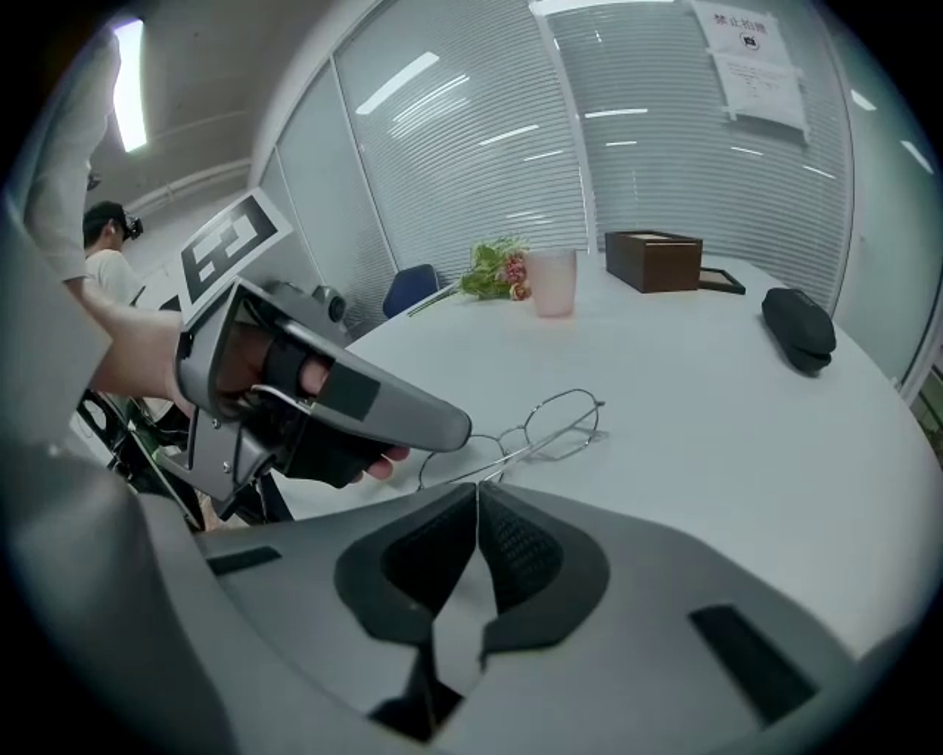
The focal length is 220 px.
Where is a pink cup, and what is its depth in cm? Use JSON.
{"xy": [554, 280], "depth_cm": 28.6}
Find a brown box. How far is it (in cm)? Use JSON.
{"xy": [651, 260], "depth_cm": 30.1}
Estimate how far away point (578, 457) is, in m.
0.142
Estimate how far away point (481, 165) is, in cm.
71.4
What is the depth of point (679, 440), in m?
0.124
